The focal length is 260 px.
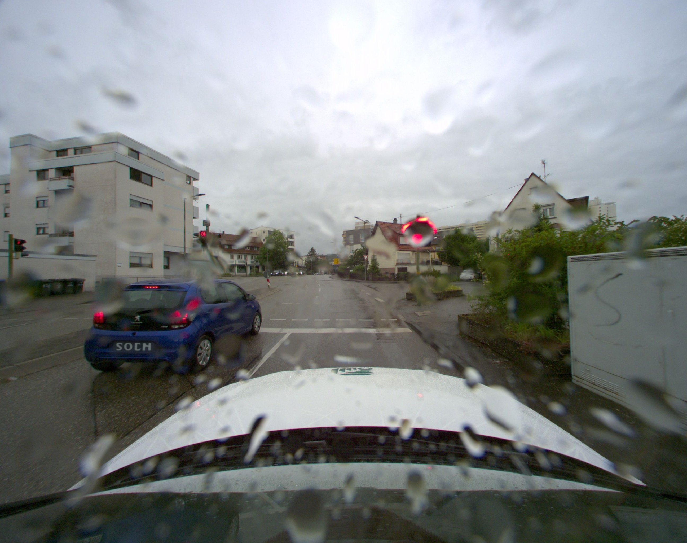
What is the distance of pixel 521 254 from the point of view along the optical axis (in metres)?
3.76

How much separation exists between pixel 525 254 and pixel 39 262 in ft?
74.6

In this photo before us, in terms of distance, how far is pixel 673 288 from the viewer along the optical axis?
211 cm

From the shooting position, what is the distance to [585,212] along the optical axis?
76.5ft

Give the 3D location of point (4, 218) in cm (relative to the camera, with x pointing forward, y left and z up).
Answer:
(3016, 4041, 600)

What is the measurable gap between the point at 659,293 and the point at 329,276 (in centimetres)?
6540

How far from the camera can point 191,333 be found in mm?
3824

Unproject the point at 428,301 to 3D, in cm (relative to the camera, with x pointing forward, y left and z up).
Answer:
(1118, -351, -135)

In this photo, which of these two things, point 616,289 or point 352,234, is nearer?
point 616,289

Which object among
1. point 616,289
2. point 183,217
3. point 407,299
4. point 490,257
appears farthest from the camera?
point 183,217

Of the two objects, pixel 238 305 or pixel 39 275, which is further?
pixel 39 275

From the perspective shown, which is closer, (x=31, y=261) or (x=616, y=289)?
(x=616, y=289)

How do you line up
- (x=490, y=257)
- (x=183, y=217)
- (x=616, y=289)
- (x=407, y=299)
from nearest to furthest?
1. (x=616, y=289)
2. (x=490, y=257)
3. (x=407, y=299)
4. (x=183, y=217)

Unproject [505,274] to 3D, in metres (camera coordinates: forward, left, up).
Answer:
(4.28, -2.61, -0.08)

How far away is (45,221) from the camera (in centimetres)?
2621

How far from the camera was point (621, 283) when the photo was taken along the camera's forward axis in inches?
98.5

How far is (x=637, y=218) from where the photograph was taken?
94.0 ft

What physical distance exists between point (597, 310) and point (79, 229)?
122 ft

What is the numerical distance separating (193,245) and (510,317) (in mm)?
40294

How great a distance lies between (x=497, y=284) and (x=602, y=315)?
1697 mm

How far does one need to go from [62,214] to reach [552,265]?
4605cm

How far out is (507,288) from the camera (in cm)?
410

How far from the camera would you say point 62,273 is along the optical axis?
50.8 feet
